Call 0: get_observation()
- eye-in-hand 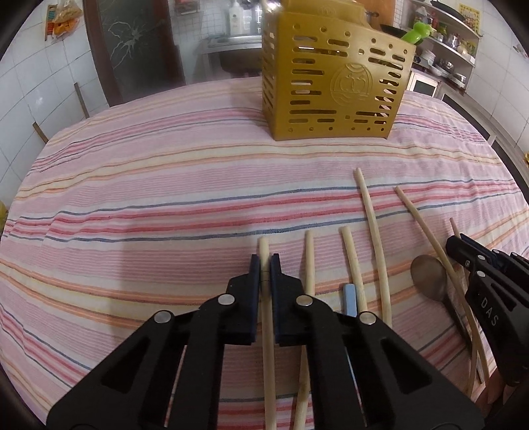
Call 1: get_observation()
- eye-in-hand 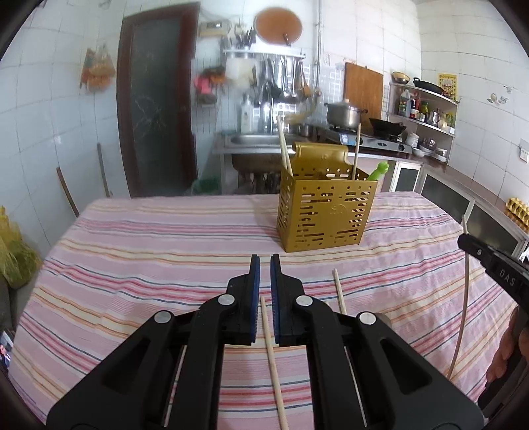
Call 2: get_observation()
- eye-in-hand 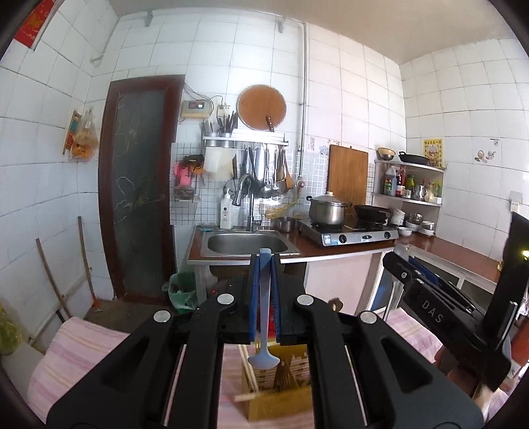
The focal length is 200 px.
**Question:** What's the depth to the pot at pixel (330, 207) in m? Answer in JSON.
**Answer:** {"result_m": 1.214}

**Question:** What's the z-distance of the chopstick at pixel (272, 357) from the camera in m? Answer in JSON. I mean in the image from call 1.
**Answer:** {"result_m": 0.181}

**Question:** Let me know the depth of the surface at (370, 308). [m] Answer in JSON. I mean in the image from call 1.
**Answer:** {"result_m": 0.232}

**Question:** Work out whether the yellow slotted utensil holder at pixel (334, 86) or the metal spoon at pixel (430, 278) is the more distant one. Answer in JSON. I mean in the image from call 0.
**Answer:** {"result": "yellow slotted utensil holder"}

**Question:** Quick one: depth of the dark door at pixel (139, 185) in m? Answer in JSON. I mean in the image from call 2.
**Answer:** {"result_m": 1.304}

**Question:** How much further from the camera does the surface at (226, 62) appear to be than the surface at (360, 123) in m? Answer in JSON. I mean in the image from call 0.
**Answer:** {"result_m": 0.574}

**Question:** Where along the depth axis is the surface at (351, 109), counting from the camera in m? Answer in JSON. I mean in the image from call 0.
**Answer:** {"result_m": 0.180}

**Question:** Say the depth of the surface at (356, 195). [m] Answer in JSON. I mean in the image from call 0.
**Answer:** {"result_m": 0.155}

